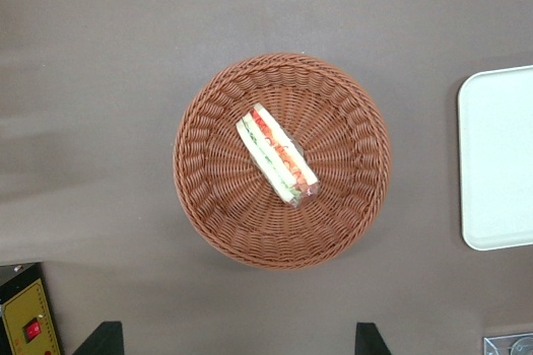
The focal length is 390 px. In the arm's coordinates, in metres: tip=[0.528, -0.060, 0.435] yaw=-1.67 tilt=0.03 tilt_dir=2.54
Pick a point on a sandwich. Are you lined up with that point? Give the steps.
Sandwich: at (278, 154)
Where the gripper would land: (265, 183)
Error right in the image: about 0.018 m
Error up in the image: about 0.048 m
Image right, in the arm's axes = (cos(yaw), sin(yaw)) = (cos(-1.67), sin(-1.67)) = (-0.099, -0.995)
Image up, in the arm's axes = (-sin(yaw), cos(yaw)) = (0.995, -0.099)
Move = error right * image right + error up * image up = 0.018 * (-0.099, -0.995) + 0.048 * (0.995, -0.099) = (0.046, -0.023) m
New position = tip + move = (0.528, -0.060) + (0.046, -0.023) = (0.574, -0.083) m
Length of the move = sqrt(0.046^2 + (-0.023)^2) = 0.051 m
Lined up (within 0.02 m)? 0.051 >= 0.02, so no
